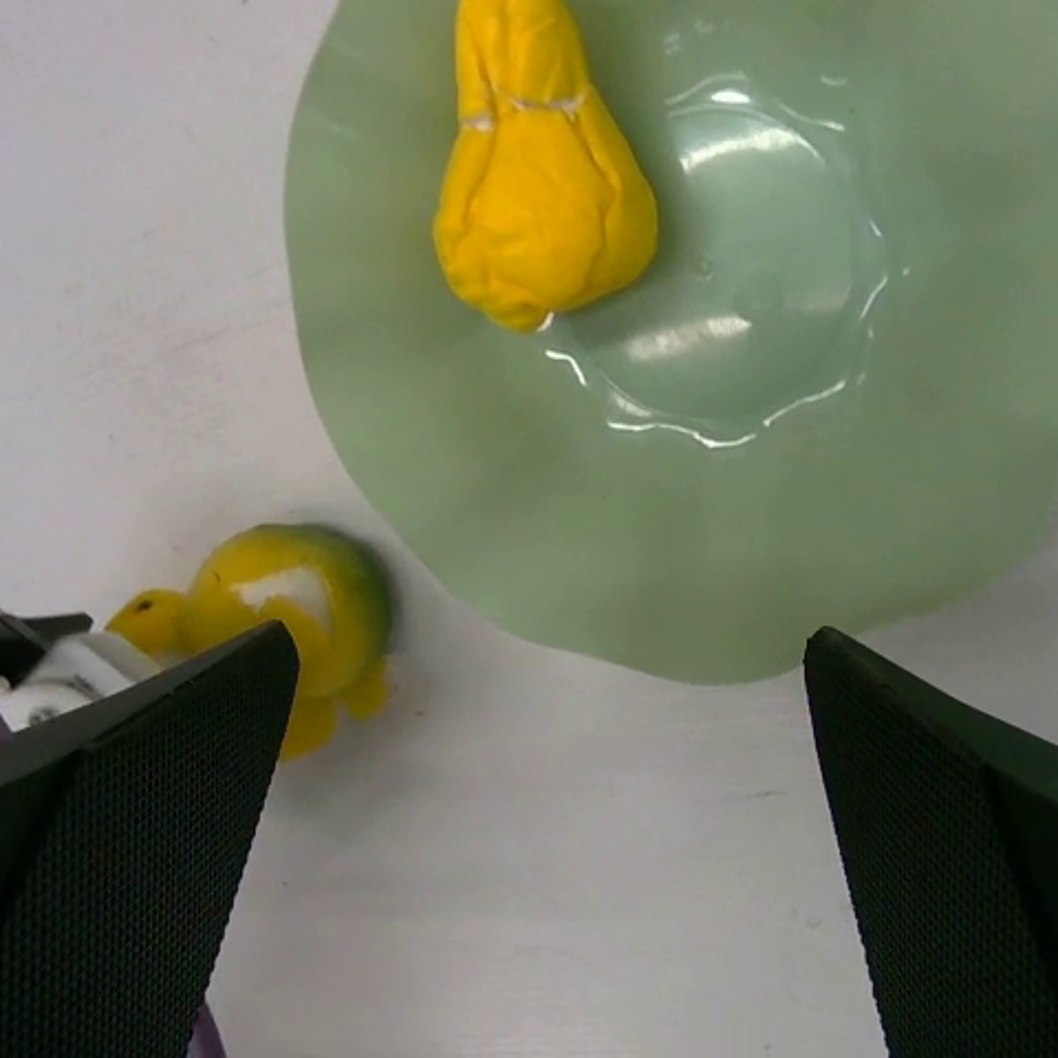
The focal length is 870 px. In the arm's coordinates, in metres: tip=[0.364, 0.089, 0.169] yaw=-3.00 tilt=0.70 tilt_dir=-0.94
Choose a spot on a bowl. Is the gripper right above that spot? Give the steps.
Bowl: pixel (807, 430)
Going straight down, the gripper lands at: (733, 471)
Gap right in the image ≈ 0.022 m
Gap up in the image ≈ 0.015 m
Image right, in the arm's axes = (cos(yaw), sin(yaw)) = (cos(-3.00), sin(-3.00)) = (-0.990, -0.141)
Image up, in the arm's axes = (-sin(yaw), cos(yaw)) = (0.141, -0.990)
Move = gap right × image right + gap up × image up = 0.022 × (-0.990, -0.141) + 0.015 × (0.141, -0.990) = (-0.020, -0.018) m
Target = tip + move = (0.364, 0.089) + (-0.020, -0.018) = (0.344, 0.071) m
Length of the move = √((-0.020)² + (-0.018)²) = 0.027 m
Lined up (within 0.02 m)? 0.027 ≥ 0.02, so no
